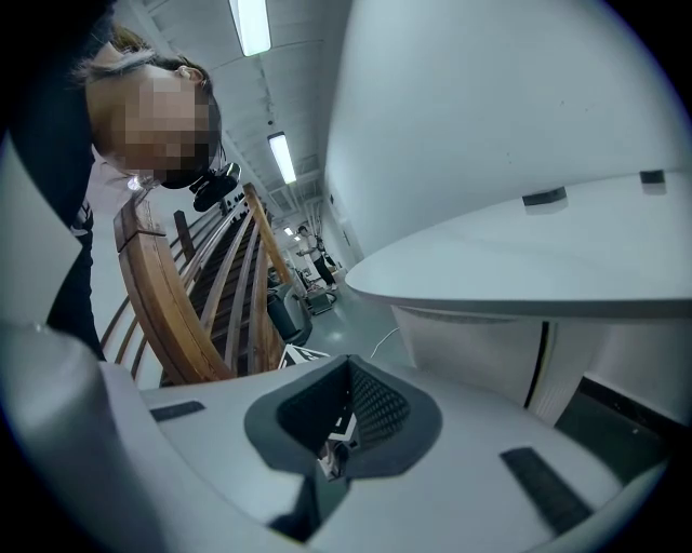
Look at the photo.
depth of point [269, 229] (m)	2.3
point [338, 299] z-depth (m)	3.0
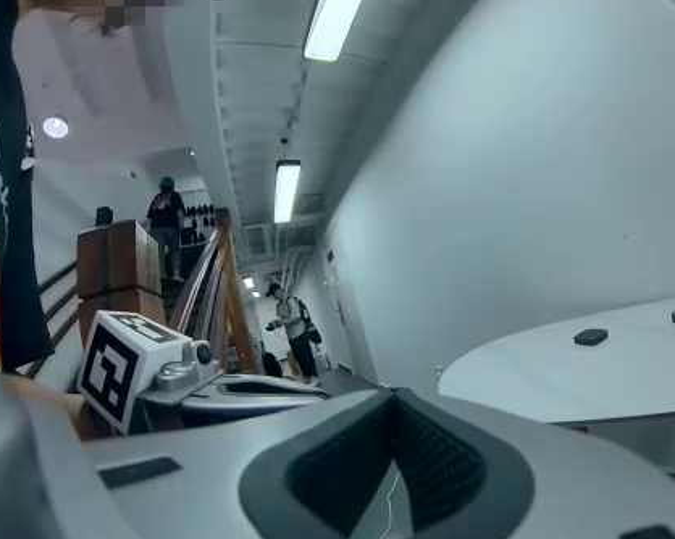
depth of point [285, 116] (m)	1.8
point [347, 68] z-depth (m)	1.4
